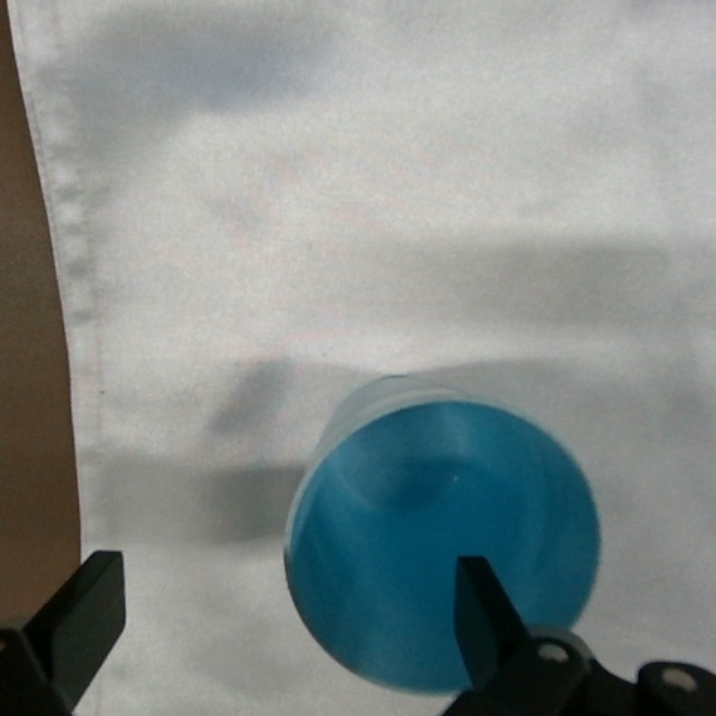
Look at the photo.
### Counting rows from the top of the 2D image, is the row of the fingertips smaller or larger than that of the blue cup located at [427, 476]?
larger

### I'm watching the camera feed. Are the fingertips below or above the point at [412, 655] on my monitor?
above

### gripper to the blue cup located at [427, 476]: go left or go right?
right

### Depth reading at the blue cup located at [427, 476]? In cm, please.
21.1 cm

